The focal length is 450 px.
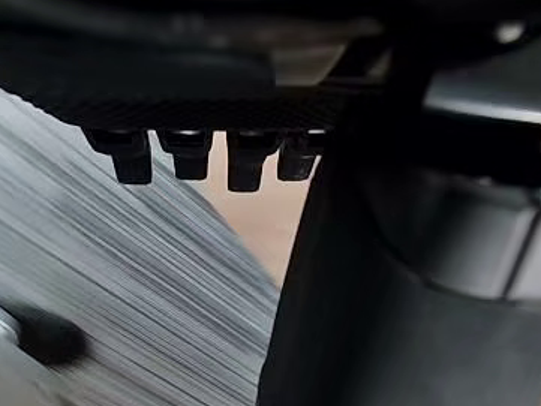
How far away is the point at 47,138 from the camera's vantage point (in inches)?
22.00

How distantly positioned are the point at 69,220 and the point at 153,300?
15.6 cm

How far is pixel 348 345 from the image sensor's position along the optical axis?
0.049 meters

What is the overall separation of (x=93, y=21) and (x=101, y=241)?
0.574m

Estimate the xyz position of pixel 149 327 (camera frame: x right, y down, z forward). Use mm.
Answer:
(-169, 173, 595)

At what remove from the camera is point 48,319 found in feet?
1.738

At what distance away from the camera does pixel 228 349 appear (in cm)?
65.3

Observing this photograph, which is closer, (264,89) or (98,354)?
(264,89)

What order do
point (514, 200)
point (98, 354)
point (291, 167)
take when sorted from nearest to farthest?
point (514, 200) < point (291, 167) < point (98, 354)

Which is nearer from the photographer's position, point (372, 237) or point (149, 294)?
point (372, 237)

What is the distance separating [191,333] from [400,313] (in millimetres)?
620

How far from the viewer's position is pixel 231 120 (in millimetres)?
85

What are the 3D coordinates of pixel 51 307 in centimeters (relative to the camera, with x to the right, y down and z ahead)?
(-27.9, 13.2, 53.4)

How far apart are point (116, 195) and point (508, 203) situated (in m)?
0.600

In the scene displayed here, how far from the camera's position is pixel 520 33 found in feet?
0.169

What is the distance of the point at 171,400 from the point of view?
597mm

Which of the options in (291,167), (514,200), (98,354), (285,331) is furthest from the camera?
(98,354)

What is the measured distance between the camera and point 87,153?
584 mm

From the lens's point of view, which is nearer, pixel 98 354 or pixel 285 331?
pixel 285 331

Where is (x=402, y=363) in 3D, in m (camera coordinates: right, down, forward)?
(0.014, 0.017, 0.046)

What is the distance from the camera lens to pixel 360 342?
0.048 meters

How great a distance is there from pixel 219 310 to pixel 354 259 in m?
0.630

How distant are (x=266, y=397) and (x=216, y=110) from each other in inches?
1.93
